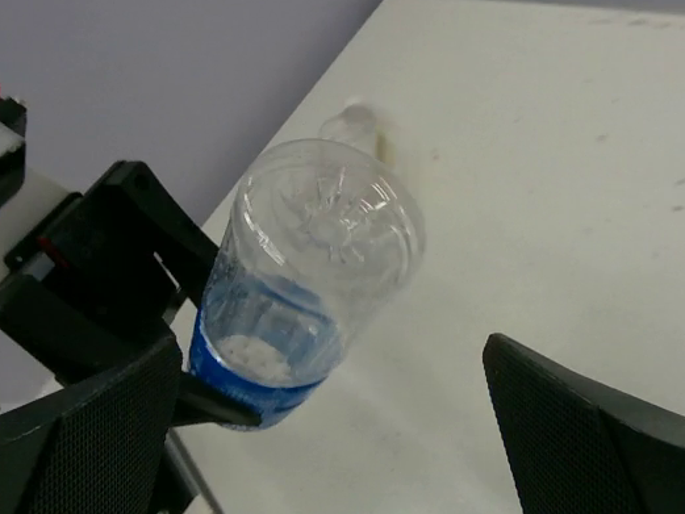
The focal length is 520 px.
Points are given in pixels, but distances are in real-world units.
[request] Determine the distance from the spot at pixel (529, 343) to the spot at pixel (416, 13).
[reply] 55.2 cm
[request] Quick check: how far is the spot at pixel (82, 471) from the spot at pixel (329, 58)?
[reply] 87.9 cm
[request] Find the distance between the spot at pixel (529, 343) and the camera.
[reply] 45.0 cm
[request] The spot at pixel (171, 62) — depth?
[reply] 73.6 cm
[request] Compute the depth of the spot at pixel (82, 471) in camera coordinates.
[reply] 8.9 cm
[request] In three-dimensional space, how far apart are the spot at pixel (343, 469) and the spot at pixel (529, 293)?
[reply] 23.9 cm
